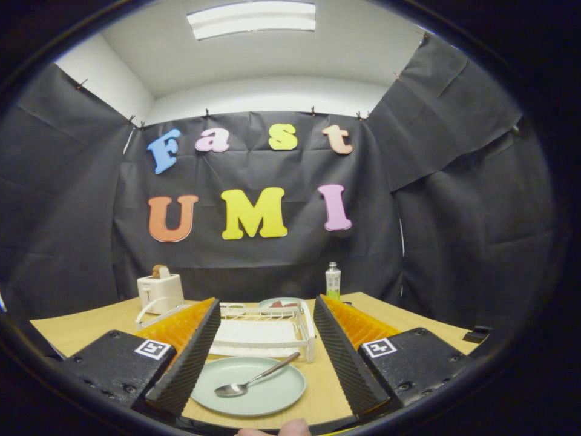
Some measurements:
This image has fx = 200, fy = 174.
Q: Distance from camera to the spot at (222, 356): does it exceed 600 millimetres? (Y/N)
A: N.
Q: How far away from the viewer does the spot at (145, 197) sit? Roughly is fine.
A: Around 931 millimetres.
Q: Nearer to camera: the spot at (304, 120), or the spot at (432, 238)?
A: The spot at (432, 238) sits closer.
